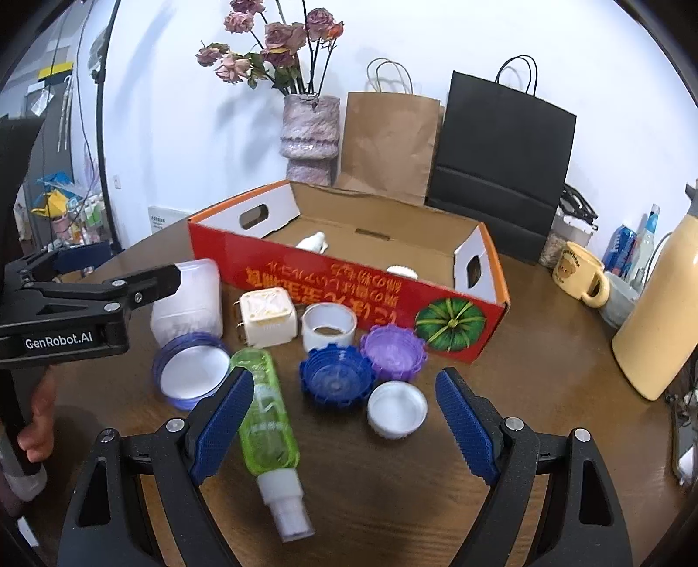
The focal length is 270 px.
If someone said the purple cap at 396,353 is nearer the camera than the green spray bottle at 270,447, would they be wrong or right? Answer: wrong
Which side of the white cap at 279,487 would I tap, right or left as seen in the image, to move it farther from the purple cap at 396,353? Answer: right
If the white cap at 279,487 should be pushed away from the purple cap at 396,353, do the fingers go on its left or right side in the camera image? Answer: right
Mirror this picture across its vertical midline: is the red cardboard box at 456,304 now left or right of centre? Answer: left
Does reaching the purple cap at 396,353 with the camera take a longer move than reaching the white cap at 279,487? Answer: yes
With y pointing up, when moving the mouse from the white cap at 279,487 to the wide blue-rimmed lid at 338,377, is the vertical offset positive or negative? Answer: positive
